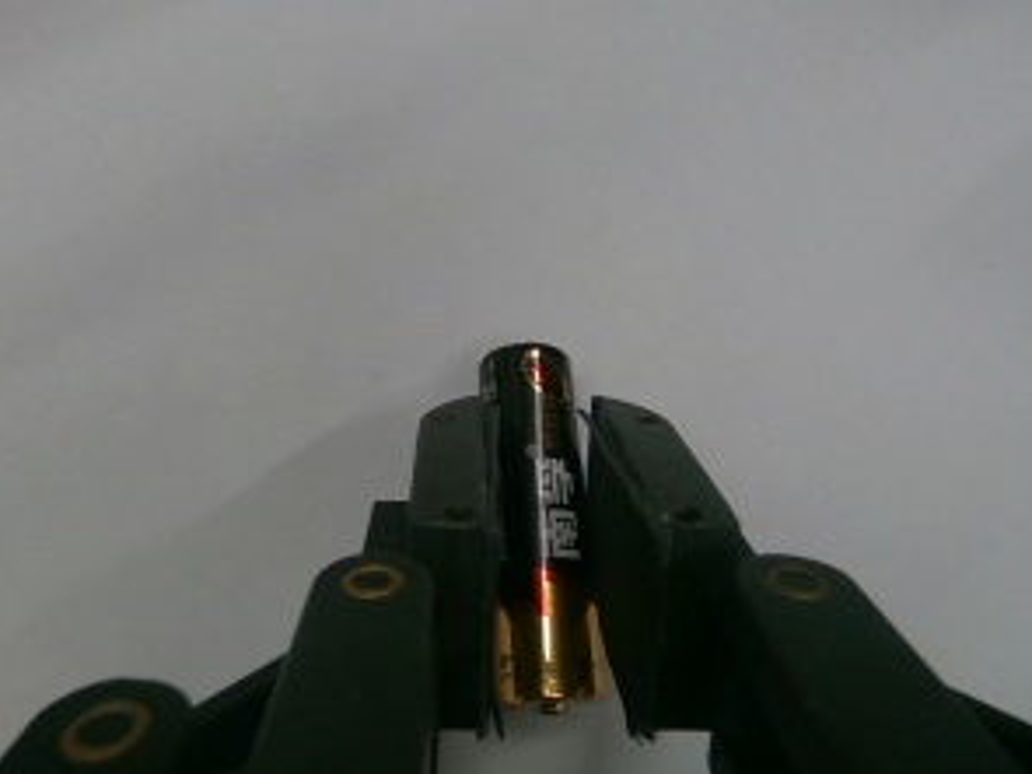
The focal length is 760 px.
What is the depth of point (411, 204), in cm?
13.5
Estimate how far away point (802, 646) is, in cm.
6.1
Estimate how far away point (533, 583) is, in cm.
8.9
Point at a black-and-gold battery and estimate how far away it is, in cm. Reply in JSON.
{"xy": [547, 642], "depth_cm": 8.6}
